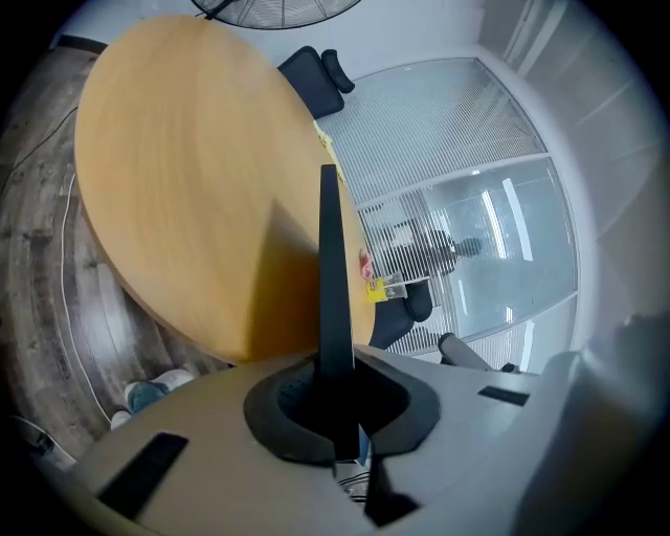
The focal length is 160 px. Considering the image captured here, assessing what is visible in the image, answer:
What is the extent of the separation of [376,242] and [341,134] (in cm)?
82.8

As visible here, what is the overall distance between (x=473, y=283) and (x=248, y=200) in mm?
1206

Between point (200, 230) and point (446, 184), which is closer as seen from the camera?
point (200, 230)

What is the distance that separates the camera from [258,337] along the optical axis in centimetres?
10.0

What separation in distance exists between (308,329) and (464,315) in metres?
1.164

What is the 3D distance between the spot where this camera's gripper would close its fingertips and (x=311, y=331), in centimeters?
6.1

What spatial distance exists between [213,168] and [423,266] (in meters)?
1.055

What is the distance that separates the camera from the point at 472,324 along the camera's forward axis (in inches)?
33.26

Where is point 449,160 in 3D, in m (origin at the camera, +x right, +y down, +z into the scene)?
(0.719, -0.674, 0.758)

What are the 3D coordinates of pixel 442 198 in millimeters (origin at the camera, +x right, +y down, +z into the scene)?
(665, -430, 833)

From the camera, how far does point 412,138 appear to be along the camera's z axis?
0.807 m

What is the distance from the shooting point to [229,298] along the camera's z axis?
0.298 ft

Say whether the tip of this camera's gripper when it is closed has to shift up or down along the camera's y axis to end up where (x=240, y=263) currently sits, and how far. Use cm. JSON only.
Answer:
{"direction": "up", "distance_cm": 5.6}

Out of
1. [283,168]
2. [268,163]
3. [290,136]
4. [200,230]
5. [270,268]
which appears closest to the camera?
[200,230]

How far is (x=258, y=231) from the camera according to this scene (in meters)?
0.132

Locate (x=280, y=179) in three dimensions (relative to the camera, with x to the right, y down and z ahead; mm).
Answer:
(-76, -119, 192)

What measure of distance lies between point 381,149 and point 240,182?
110.2 cm

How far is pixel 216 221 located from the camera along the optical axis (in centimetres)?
9.5

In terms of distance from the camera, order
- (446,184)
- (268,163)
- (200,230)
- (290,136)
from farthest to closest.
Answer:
(446,184) > (290,136) > (268,163) > (200,230)

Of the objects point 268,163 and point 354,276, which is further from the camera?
point 354,276

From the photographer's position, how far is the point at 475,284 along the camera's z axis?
2.699 ft

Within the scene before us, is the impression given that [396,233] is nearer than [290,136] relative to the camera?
No

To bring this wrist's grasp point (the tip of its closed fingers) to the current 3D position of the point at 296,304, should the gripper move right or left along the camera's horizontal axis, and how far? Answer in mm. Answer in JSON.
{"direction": "left", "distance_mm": 47}

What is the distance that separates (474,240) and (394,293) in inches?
31.10

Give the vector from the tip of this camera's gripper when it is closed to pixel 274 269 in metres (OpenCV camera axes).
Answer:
(-0.064, -0.051, 0.029)

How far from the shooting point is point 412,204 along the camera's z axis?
2.940 feet

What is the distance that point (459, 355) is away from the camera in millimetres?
131
